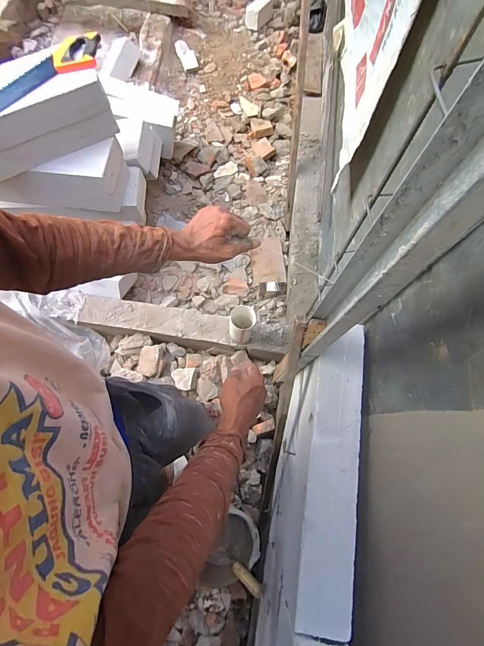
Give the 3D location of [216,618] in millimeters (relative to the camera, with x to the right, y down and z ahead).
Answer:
(-92, 1081, 1220)

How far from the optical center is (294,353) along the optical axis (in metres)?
0.790

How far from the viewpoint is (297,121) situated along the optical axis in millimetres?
1713

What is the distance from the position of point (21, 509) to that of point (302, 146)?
2.035 meters

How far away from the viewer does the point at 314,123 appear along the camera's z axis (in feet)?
6.584

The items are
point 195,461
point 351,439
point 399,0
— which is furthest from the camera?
point 399,0

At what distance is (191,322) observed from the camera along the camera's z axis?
1513 mm

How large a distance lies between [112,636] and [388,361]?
0.597 meters

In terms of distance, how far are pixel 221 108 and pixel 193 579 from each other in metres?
2.421

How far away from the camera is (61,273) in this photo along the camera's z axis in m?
0.440

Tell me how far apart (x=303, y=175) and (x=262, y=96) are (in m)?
0.803

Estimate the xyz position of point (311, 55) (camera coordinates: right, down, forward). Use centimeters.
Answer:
(46.5, -178.2, 222.0)

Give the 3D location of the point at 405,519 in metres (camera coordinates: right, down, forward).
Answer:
(0.285, 0.343, 0.580)

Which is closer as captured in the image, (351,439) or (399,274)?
(399,274)

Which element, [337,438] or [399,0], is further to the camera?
[399,0]

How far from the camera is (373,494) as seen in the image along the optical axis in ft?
2.242

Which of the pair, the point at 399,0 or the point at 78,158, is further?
the point at 78,158

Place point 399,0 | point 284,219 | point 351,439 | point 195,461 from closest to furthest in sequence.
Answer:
point 195,461
point 351,439
point 399,0
point 284,219

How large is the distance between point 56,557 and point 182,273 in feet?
5.360

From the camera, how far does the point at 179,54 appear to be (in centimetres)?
222.5

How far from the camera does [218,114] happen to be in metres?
2.111

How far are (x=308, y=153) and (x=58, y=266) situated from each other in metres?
1.767

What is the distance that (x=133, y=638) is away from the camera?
25.9cm
